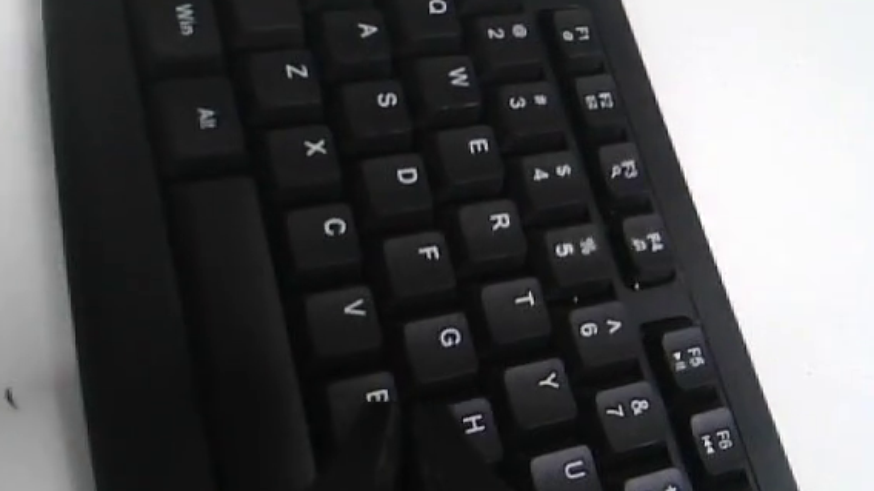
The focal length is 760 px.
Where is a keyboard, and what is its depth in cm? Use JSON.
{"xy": [363, 173], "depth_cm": 16.7}
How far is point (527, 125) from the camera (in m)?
0.182
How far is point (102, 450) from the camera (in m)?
0.150
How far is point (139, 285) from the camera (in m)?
0.154
